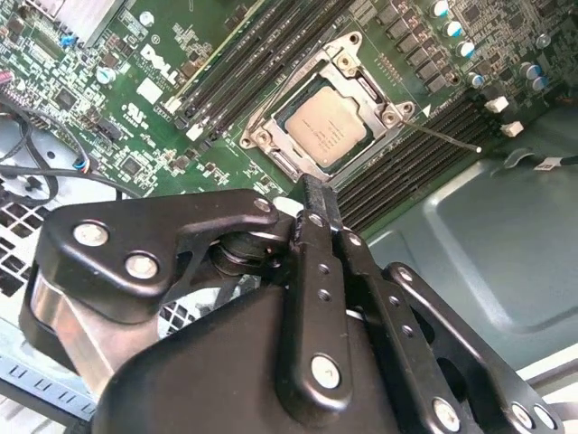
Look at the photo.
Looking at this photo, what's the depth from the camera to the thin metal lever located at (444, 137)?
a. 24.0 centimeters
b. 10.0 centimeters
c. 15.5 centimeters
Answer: a. 24.0 centimeters
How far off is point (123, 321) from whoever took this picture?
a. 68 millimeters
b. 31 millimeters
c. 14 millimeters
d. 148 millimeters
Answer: a. 68 millimeters
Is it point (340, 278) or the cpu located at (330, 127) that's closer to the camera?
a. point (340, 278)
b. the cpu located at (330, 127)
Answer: a. point (340, 278)
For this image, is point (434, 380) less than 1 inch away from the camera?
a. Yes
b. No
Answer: b. No
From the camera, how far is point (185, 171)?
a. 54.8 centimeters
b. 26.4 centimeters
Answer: b. 26.4 centimeters
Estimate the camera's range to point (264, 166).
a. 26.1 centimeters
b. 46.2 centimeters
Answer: a. 26.1 centimeters
